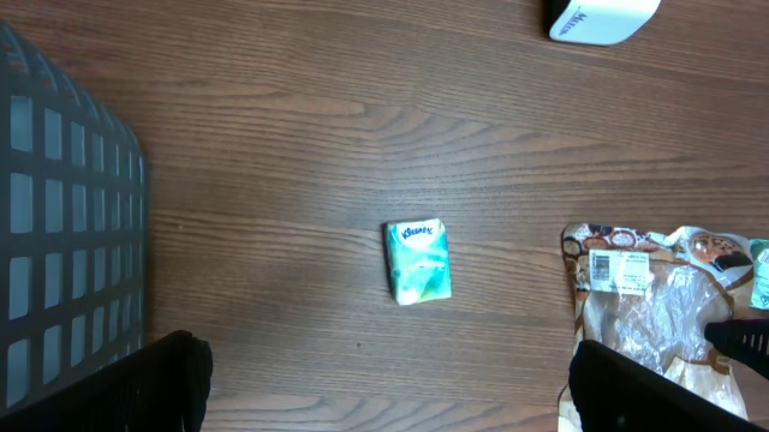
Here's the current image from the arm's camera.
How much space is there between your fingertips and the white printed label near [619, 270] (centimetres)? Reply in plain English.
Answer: Straight-line range from the fingertips to the white printed label near [619, 270]: 38.7 cm.
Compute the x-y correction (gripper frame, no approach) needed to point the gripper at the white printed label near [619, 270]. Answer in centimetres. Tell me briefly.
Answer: The gripper should go 23.9 cm right and 15.3 cm down.
